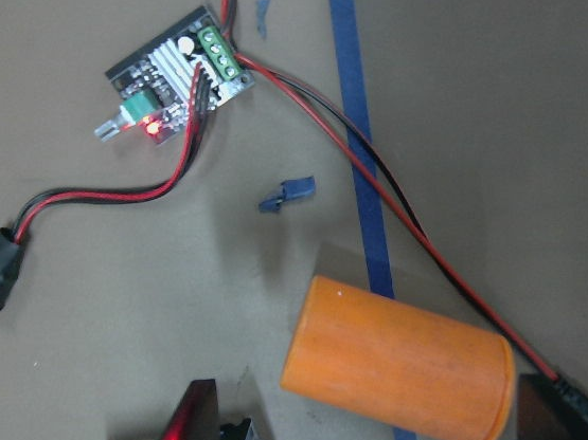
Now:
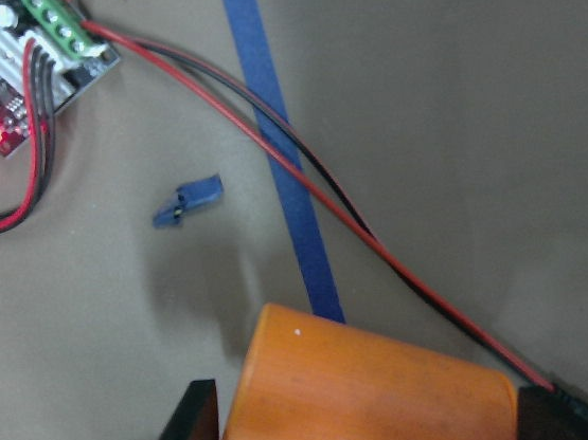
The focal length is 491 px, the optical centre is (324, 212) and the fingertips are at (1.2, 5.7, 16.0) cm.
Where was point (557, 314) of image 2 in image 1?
[565, 318]
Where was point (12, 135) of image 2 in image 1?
[165, 129]
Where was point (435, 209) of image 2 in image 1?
[475, 221]
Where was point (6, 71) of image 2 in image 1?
[174, 82]
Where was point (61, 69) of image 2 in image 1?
[215, 86]
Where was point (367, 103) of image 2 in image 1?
[431, 135]
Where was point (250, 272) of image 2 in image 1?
[327, 254]
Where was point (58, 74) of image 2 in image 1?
[212, 89]
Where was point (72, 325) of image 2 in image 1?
[184, 279]
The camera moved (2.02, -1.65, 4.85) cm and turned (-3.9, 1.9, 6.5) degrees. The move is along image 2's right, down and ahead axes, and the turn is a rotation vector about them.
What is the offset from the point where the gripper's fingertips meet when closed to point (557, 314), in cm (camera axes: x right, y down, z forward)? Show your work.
In image 1: (565, 318)
Lens distortion: small
With the camera's turn undone = (565, 318) rotated by (3.9, -1.9, -6.5) degrees = (551, 256)
Disparity in y = 256 − 314 = -58 px
Pixels from centre = 256 − 212 = 44 px
Depth = (focal length × move down − pixels from centre × move ahead) / disparity = (491 × (-1.65) − 44 × 4.85) / (-58) = (-810.15 − 213.4) / (-58) = -1023.55 / (-58) = 17.6 cm
Right of the camera = (x − centre x) × depth / focal length = (557 − 324) × 17.6 / 491 = 8.4 cm
Down from the camera = (y − centre y) × depth / focal length = (314 − 212) × 17.6 / 491 = 3.7 cm
Offset = (right, down, depth) − fingertips = (8.4, 3.7, 17.6) − (1.2, 5.7, 16.0) = (7.2, -2.0, 1.6) cm
Is that point where the fingertips would close? no
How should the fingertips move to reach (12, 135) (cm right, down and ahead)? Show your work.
In image 1: (165, 129)
Lens distortion: small
With the camera's turn undone = (165, 129) rotated by (3.9, -1.9, -6.5) degrees = (134, 113)
Disparity in x = 134 − 12 = 122 px
Pixels from centre = 134 − 324 = -190 px
Depth = (focal length × move right − pixels from centre × move ahead) / disparity = (491 × 2.02 − (-190) × 4.85) / 122 = (991.82 − (-921.5)) / 122 = 1913.32 / 122 = 15.7 cm
Right of the camera = (x − centre x) × depth / focal length = (12 − 324) × 15.7 / 491 = -10.0 cm
Down from the camera = (y − centre y) × depth / focal length = (135 − 212) × 15.7 / 491 = -2.5 cm
Offset = (right, down, depth) − fingertips = (-10.0, -2.5, 15.7) − (1.2, 5.7, 16.0) = (-11.2, -8.2, -0.3) cm
Is that point where the fingertips would close? no
